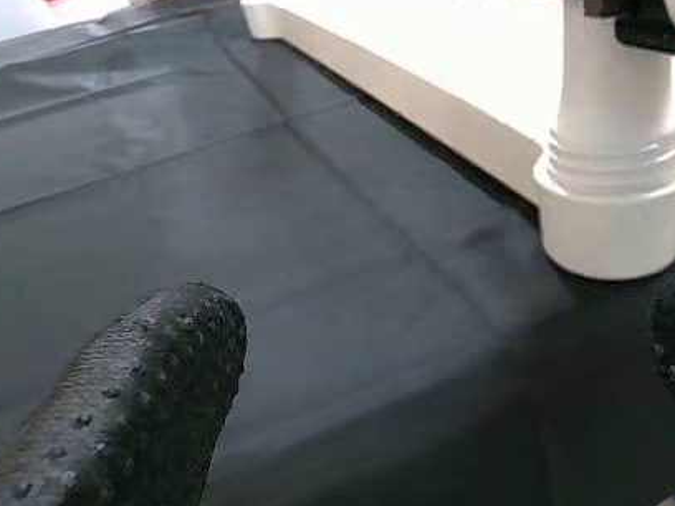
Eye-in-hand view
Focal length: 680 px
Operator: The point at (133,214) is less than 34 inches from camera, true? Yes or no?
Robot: Yes.
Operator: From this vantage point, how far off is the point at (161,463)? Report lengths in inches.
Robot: Approx. 2.8 inches.
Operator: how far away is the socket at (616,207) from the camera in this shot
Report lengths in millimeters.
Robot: Approx. 208 millimeters.
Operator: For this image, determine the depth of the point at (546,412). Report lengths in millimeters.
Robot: Approx. 208 millimeters.
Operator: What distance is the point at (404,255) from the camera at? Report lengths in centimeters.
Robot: Approx. 26.8 centimeters.
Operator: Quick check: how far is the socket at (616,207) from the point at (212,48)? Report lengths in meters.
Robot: Approx. 0.467 meters.
